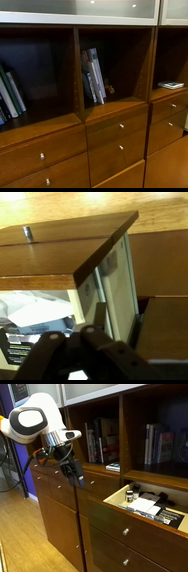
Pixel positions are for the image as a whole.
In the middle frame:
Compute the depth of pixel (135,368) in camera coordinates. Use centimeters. 8.1 centimeters.
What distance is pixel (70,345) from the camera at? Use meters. 0.114 meters.
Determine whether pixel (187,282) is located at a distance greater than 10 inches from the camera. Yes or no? Yes.
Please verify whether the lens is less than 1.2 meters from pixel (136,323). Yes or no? Yes.
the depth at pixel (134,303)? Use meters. 0.465 meters.
